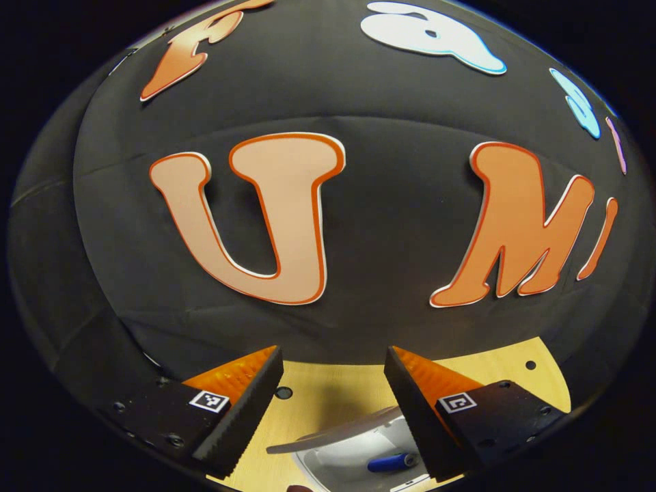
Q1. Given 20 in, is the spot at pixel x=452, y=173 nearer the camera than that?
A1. yep

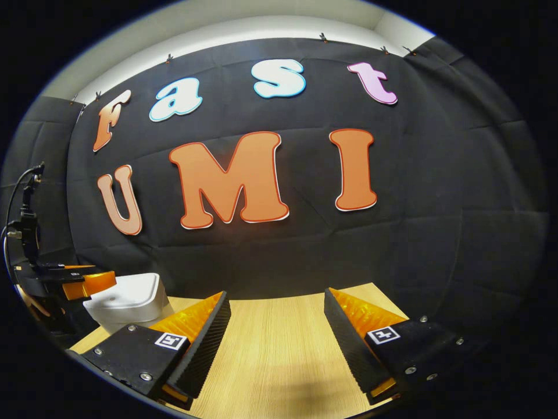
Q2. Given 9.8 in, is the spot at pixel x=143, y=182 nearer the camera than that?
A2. nope

